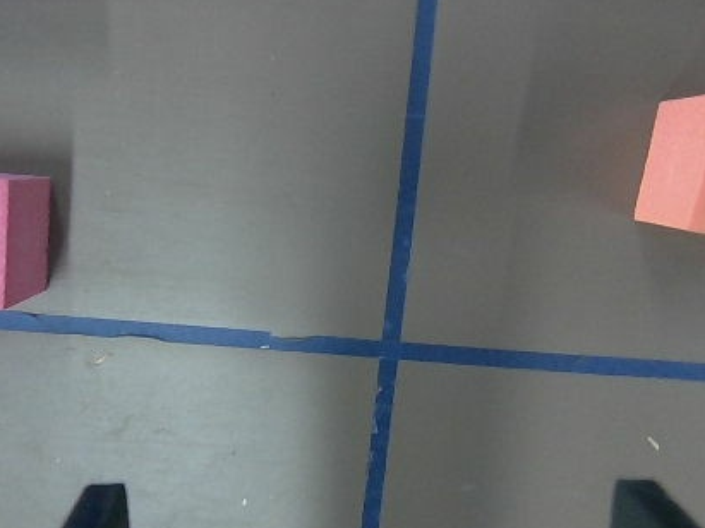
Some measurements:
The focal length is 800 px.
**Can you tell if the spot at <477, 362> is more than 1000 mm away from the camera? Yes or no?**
No.

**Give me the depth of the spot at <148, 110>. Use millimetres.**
Maybe 404 mm.

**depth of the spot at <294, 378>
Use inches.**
16.8 in from the camera.

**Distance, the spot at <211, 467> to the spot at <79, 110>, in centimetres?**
Roughly 20.1 cm.

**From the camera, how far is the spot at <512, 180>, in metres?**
Depth: 0.418 m.

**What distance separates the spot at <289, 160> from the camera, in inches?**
16.2 in from the camera.

